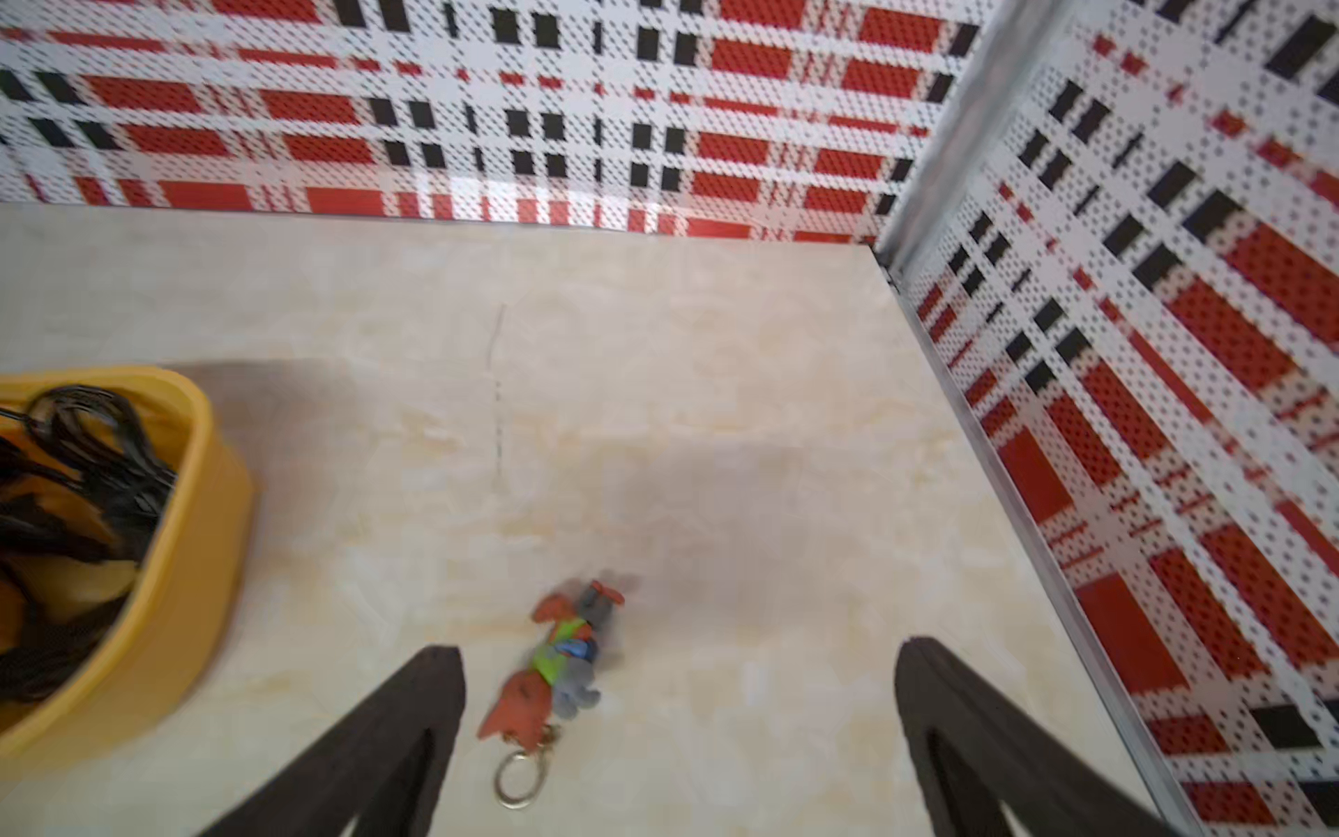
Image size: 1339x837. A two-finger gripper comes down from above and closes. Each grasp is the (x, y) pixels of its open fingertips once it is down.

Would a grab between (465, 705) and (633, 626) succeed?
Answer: Yes

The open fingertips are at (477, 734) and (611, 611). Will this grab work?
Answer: No

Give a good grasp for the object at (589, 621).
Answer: [[517, 646], [624, 681]]

